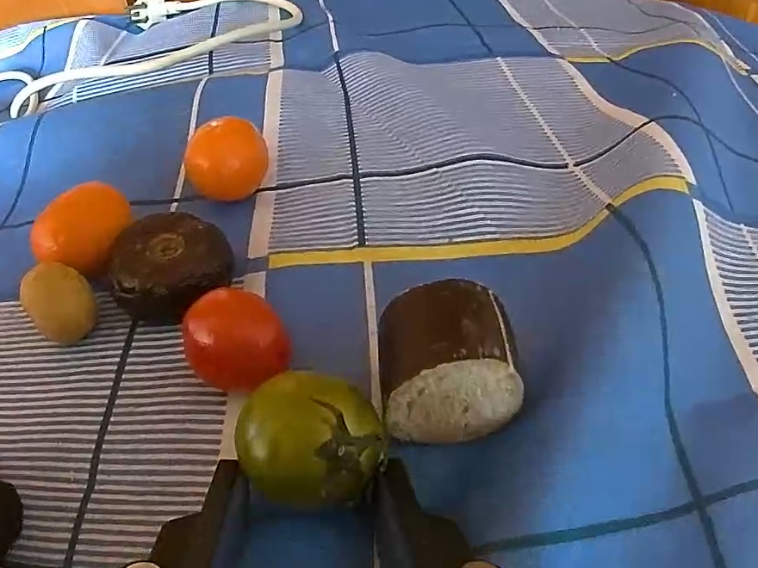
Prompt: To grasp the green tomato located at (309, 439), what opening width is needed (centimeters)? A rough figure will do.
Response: Close to 3 cm.

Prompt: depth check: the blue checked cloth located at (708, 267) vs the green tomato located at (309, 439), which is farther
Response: The blue checked cloth is further away.

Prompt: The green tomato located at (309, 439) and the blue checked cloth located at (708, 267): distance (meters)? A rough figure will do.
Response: Just about 0.16 m.

